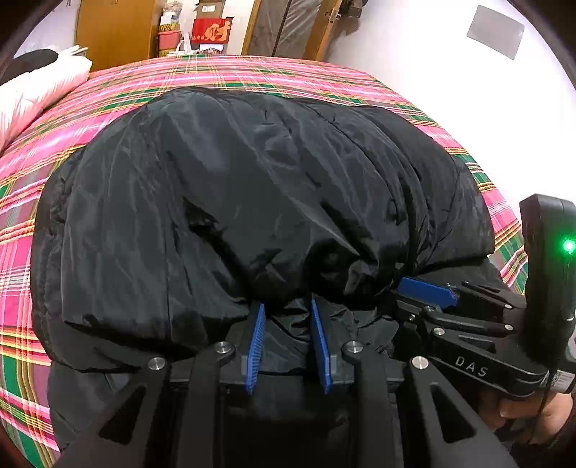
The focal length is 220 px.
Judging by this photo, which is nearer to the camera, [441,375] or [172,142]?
[441,375]

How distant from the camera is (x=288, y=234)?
0.352ft

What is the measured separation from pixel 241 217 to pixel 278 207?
0.019m

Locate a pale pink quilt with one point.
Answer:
[39, 90]

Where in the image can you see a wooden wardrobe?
(115, 28)

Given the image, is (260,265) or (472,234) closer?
(260,265)

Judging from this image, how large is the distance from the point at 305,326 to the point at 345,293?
0.031m

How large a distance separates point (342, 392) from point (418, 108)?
35.83 inches

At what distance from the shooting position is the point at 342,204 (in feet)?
0.382

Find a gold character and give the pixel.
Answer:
(211, 31)

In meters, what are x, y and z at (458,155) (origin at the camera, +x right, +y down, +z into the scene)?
(0.482, -0.254, 0.429)

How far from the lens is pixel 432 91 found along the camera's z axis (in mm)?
938

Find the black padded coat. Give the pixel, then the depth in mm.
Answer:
(251, 187), 105 mm

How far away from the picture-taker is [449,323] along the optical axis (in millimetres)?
97

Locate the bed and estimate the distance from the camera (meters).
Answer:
(288,72), 0.577 meters

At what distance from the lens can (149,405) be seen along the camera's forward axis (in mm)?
44

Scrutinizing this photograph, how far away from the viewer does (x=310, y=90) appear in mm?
482

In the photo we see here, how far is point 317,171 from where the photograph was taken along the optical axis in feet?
0.377

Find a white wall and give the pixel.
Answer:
[449,90]

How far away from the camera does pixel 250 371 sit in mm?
68

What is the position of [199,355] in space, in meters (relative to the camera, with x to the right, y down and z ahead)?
(-0.031, 0.040, 0.070)

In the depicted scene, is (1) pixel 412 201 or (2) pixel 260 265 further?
(1) pixel 412 201

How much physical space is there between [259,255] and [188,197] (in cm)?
4.6
